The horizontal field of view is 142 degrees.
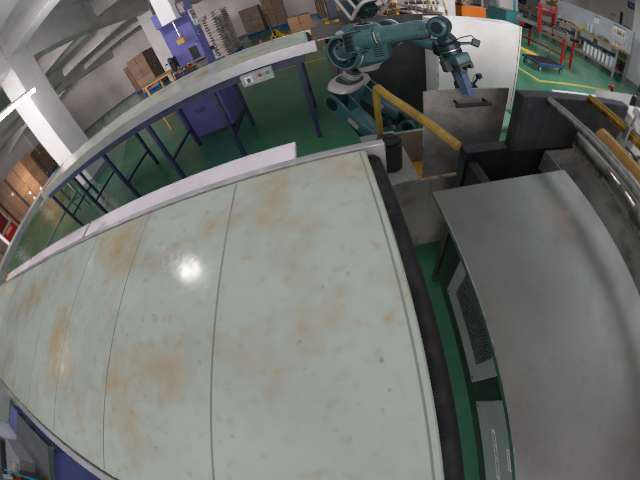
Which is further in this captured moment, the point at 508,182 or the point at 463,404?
the point at 463,404

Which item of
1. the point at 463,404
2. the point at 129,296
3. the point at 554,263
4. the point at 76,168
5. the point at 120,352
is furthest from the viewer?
the point at 76,168

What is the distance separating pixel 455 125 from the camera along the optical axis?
0.71 meters

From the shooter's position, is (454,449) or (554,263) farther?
(554,263)

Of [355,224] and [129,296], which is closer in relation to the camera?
[355,224]

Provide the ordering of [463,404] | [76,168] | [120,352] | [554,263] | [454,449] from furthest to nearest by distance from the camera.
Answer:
[76,168]
[463,404]
[120,352]
[554,263]
[454,449]

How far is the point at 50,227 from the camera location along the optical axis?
363.3cm

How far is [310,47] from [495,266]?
1943 mm

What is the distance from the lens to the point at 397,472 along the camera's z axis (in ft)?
0.72

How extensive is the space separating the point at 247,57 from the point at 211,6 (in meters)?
14.06

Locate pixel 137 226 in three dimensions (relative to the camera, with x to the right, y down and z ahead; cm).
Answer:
(-55.4, -4.1, 64.7)

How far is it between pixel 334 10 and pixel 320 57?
64.00 inches

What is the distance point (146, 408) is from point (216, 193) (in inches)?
20.55

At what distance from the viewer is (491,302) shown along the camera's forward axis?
0.32 m

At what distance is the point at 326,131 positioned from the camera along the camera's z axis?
2300mm

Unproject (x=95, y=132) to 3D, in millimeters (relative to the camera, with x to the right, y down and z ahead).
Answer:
(-11684, -5595, 8983)

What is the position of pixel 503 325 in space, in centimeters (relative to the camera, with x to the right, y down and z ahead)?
(26.4, 12.3, 29.1)

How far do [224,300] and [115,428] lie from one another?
392mm

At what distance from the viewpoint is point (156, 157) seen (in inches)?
124.98

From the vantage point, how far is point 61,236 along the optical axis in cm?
302.2

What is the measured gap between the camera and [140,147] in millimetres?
3803

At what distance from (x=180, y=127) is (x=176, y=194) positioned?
3.71 m

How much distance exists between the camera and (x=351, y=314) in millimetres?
365
